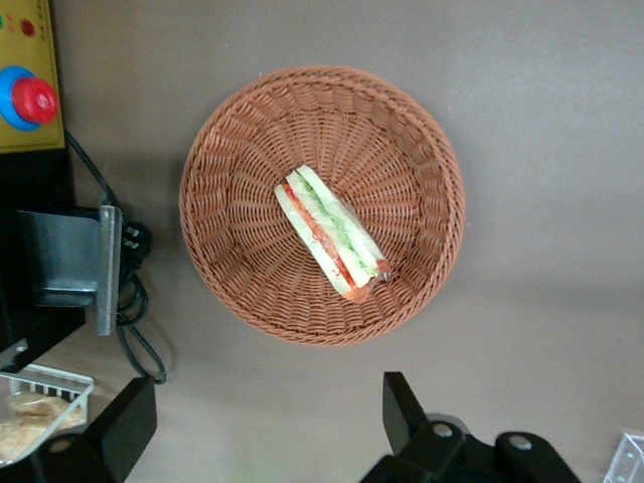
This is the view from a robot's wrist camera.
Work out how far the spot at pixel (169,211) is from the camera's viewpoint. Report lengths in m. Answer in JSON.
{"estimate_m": 0.470}
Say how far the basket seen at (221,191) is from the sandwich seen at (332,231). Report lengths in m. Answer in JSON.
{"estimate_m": 0.150}
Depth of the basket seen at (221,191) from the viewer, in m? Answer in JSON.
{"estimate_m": 0.437}
